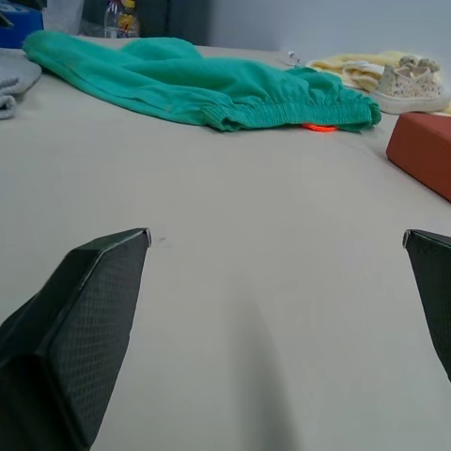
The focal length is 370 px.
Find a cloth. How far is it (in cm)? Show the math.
Pixel: (159, 77)
Edge pixels: (23, 46), (374, 124)
Apparent size = √((374 - 23)² + (124 - 46)²) = 360 px
Physical size ≈ 44.6 cm
Depth = focal length · physical size / apparent size = 370 · 44.6 / 360 = 45.8 cm
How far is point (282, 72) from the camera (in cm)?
43.6
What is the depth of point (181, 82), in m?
0.433
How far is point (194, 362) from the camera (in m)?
0.153
